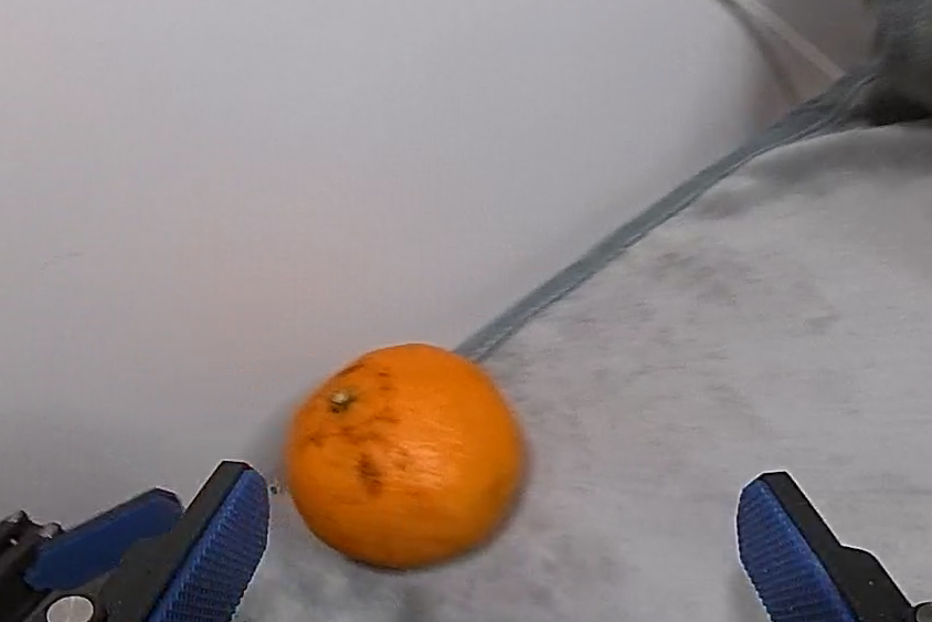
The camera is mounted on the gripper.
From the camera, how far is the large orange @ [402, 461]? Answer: 176 mm.
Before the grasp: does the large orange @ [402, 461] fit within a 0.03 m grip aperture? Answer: No.
